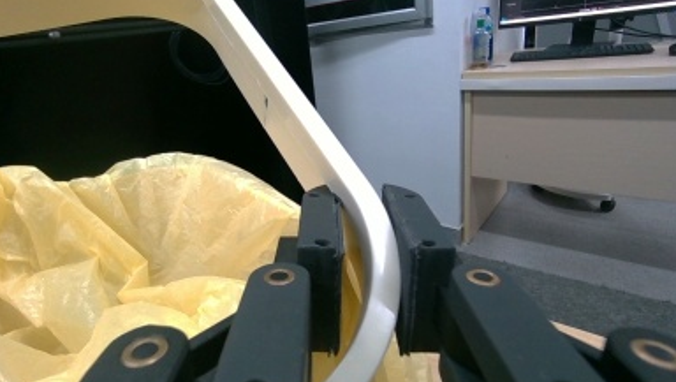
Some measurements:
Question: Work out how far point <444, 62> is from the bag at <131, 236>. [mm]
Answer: Looks like 1417 millimetres.

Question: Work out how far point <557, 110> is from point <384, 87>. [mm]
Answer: Looks like 646 millimetres.

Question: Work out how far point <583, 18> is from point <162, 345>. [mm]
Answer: Looks like 1837 millimetres.

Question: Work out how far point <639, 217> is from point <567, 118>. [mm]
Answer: Looks like 781 millimetres.

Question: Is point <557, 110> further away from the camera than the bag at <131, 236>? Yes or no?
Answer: Yes

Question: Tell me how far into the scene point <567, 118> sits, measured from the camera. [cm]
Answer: Looks like 128.0 centimetres.

